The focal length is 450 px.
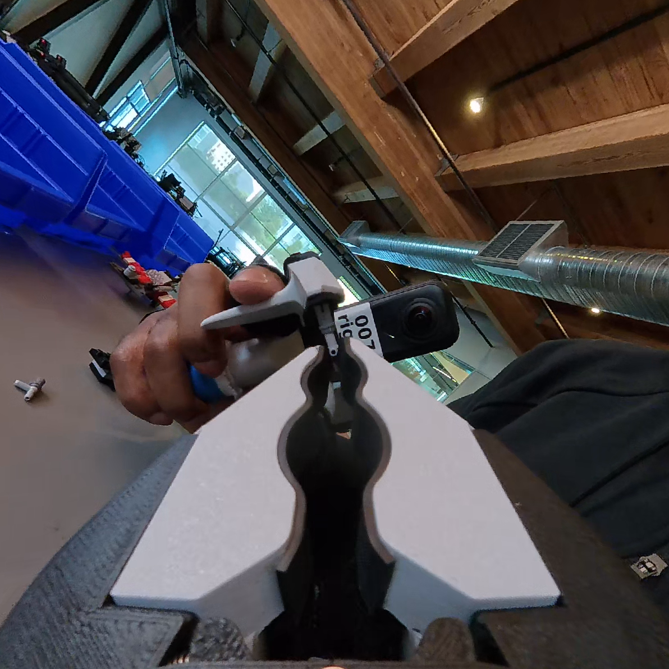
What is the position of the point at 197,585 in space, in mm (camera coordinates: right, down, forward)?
(-20, 37, 61)

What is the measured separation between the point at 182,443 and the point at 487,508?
0.06 m

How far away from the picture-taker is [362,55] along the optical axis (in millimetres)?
4880

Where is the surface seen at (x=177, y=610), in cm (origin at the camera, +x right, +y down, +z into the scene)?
(-2.2, 3.9, 5.8)

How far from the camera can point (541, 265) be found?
3.48 m

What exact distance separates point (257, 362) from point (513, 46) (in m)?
4.19

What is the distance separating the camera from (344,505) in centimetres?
37.9

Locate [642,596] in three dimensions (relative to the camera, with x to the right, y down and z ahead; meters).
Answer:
(0.044, 0.038, 0.060)

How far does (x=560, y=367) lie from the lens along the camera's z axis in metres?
0.39

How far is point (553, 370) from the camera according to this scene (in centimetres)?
39.4

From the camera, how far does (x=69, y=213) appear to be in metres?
0.44

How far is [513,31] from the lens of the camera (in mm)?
3522

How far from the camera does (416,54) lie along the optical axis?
4.12m

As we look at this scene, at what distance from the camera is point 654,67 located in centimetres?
290.8
